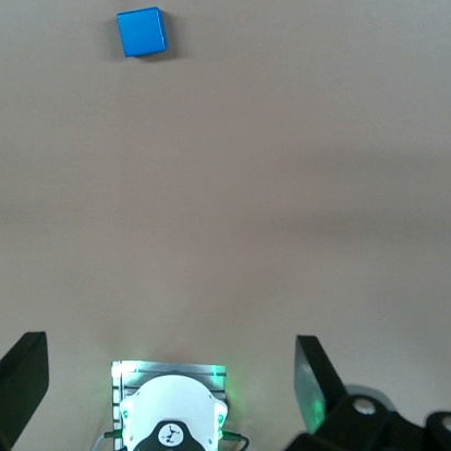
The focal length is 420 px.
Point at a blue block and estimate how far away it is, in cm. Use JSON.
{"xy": [142, 26], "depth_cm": 49.2}
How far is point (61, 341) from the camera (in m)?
0.700
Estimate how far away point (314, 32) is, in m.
0.537
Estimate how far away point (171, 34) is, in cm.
53.8
